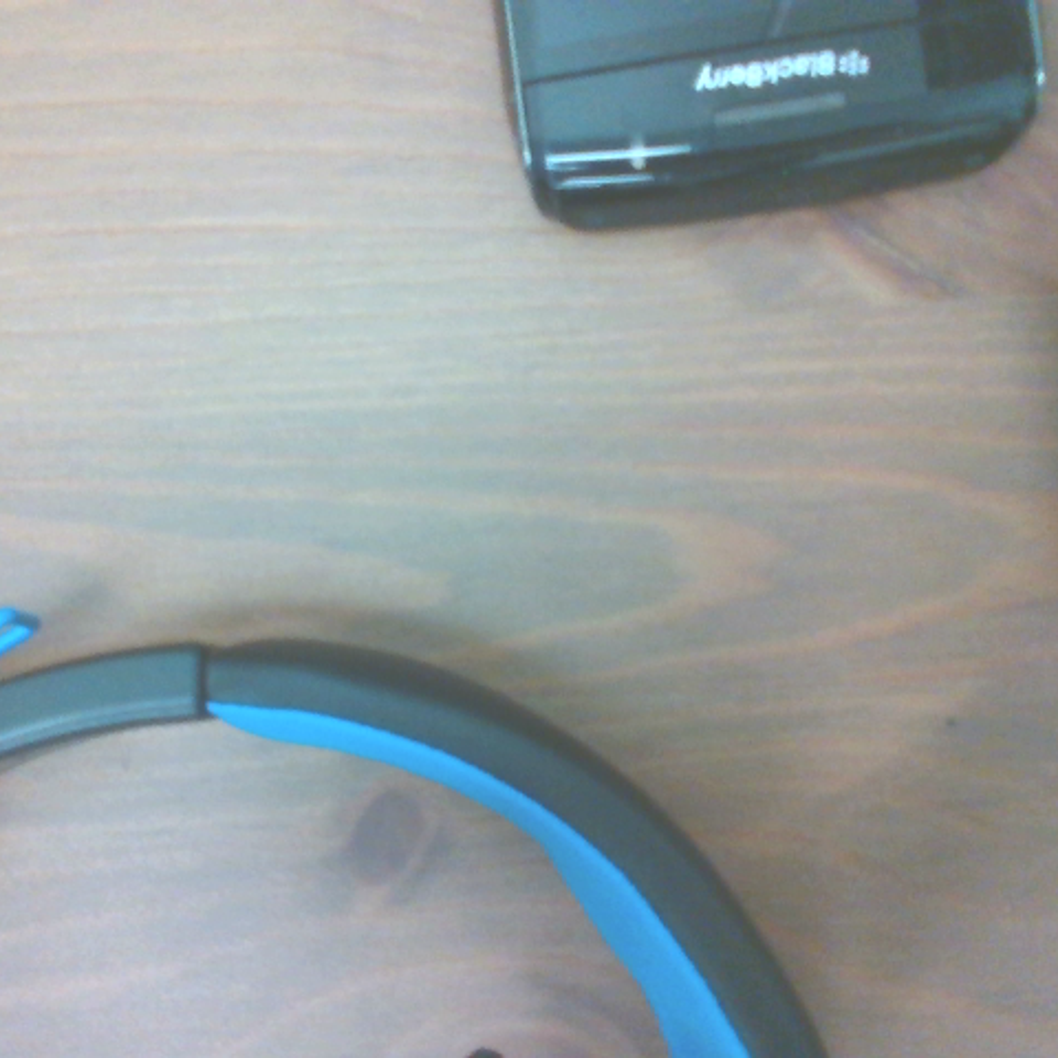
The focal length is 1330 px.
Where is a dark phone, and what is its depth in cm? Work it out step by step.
Position in the image: (664, 111)
Edges: (514, 113), (1034, 113)
Size in pixels = 1034 - 514 = 520 px
Actual size ≈ 5.8 cm
Distance from the camera = focal length × actual size / size in pixels = 1330 × 5.8 / 520 = 14.8 cm
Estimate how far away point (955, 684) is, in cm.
16.1
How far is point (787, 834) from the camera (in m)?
0.163
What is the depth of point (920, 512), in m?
0.162
